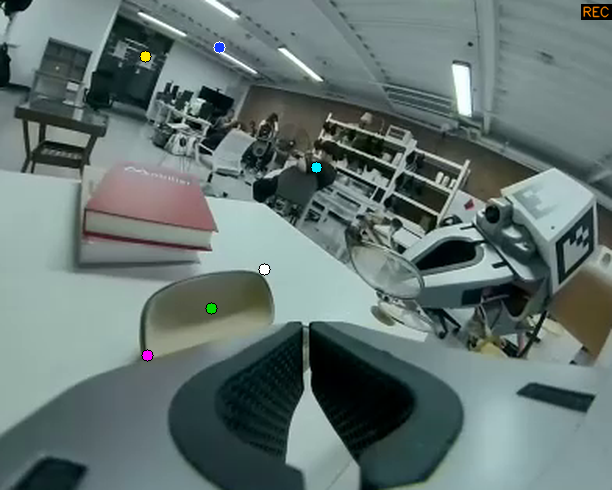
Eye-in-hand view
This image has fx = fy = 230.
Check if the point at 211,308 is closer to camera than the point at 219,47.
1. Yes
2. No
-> 1.
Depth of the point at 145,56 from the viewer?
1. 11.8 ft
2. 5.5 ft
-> 1.
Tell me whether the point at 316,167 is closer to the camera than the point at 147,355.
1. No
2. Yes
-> 1.
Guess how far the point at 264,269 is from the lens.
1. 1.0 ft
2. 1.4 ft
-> 2.
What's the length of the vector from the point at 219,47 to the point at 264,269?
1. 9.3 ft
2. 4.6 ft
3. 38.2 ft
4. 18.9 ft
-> 4.
